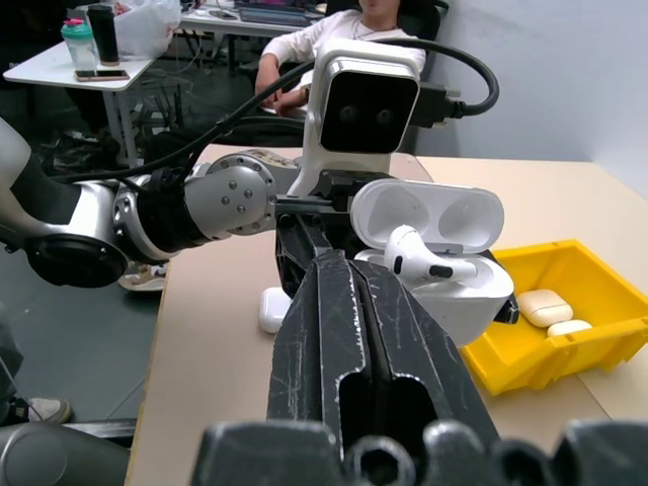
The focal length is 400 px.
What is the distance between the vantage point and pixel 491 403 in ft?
1.094

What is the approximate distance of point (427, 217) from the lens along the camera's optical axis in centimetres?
13.8

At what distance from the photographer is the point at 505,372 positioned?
315 millimetres

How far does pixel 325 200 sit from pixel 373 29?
113.6 cm

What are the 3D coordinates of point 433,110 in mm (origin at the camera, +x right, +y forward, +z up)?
(56, 197, 64)

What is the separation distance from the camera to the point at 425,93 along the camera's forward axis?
0.190m

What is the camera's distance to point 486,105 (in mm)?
207

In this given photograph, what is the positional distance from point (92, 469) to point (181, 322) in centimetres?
17.4

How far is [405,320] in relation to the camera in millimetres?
68

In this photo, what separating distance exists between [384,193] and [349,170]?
0.241 feet

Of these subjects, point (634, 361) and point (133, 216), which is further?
point (634, 361)

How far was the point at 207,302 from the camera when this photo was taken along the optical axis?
1.278 ft

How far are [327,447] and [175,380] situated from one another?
0.313 metres

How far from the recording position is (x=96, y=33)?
3.741 feet

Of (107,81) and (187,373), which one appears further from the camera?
(107,81)

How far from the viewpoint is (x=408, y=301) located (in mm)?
72

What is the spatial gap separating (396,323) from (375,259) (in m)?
0.074

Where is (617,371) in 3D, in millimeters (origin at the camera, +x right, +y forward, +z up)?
(282, 376, -124)

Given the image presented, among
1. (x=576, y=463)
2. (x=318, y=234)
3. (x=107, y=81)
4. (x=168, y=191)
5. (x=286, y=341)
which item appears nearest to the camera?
(x=576, y=463)

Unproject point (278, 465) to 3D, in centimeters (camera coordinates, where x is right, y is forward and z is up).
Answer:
(-0.4, 4.2, -2.4)

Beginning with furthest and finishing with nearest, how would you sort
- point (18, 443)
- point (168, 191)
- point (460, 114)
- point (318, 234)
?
point (18, 443) > point (168, 191) > point (460, 114) > point (318, 234)

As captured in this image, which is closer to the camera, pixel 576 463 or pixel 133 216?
pixel 576 463

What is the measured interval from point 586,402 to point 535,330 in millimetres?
78
